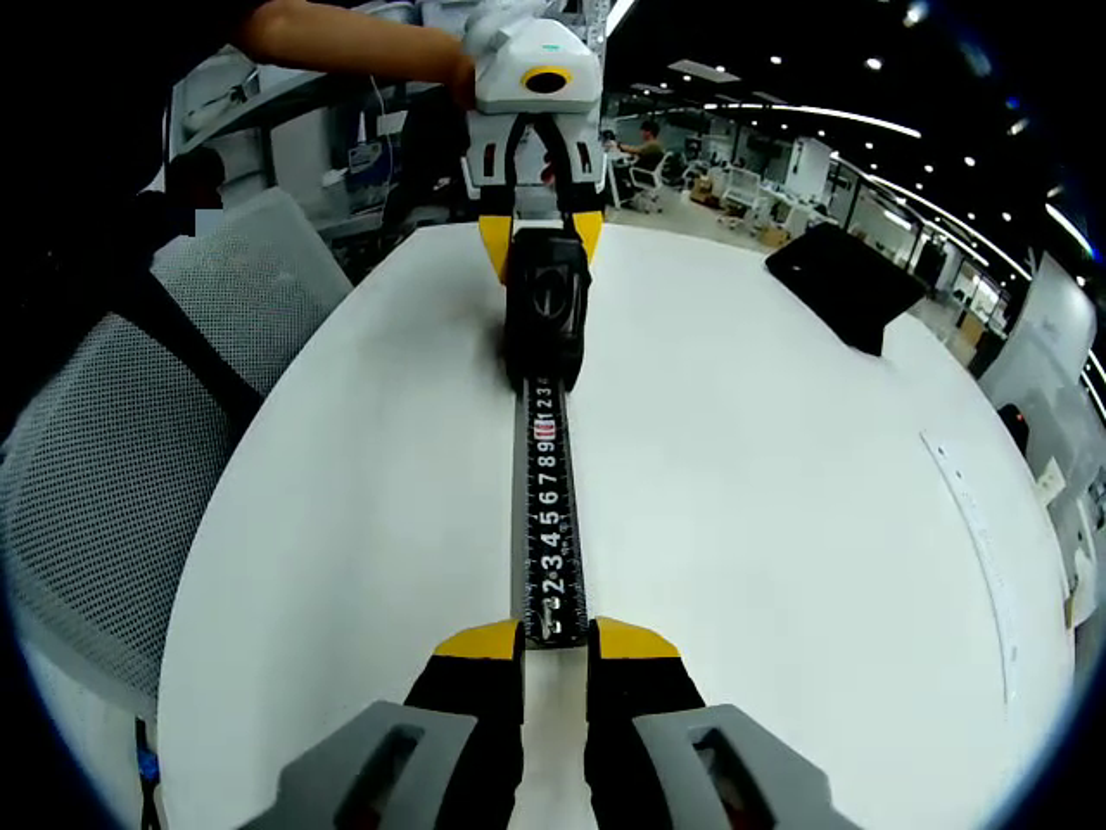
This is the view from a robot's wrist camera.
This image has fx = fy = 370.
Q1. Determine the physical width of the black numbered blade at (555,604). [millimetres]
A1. 21 millimetres

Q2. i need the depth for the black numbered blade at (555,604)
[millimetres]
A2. 126 millimetres

